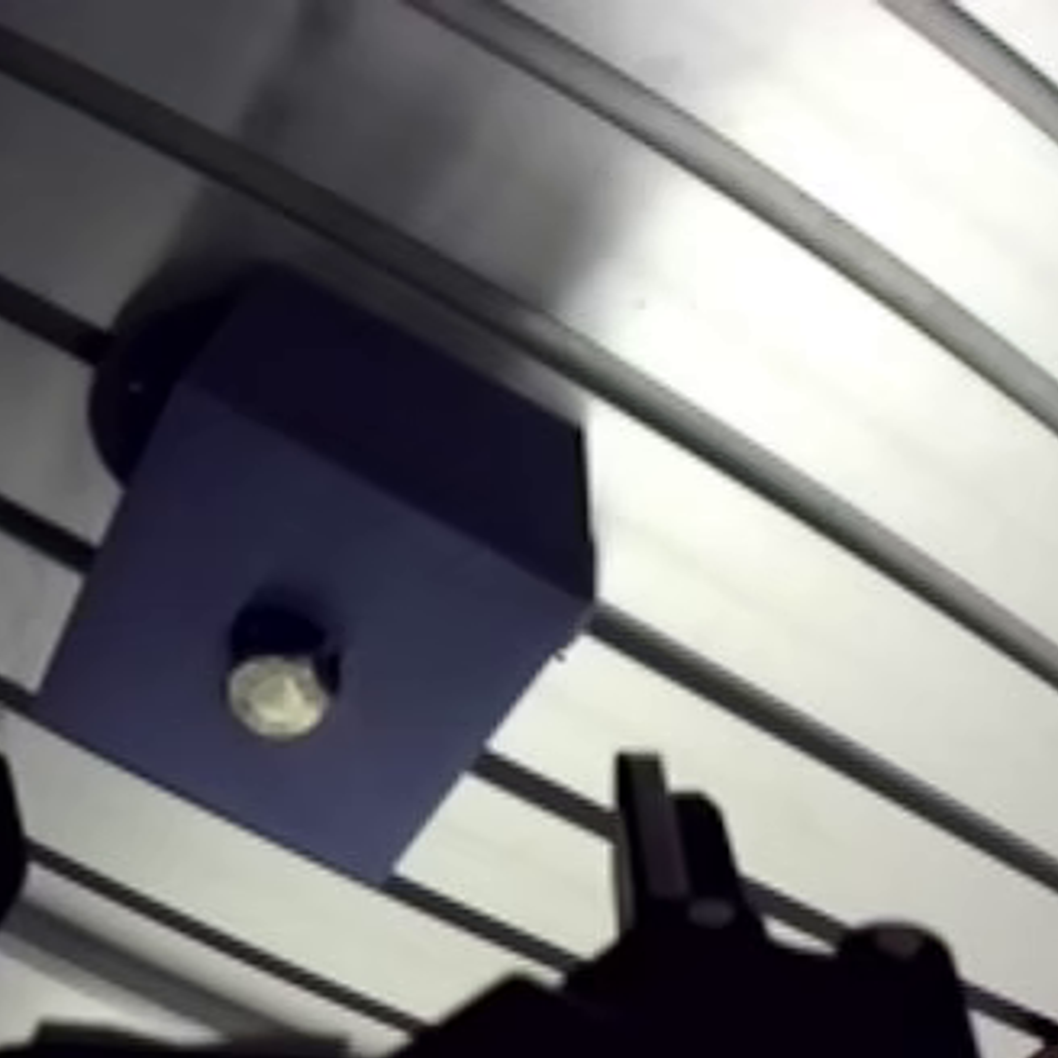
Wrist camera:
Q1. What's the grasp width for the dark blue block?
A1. approximately 7.1 centimetres

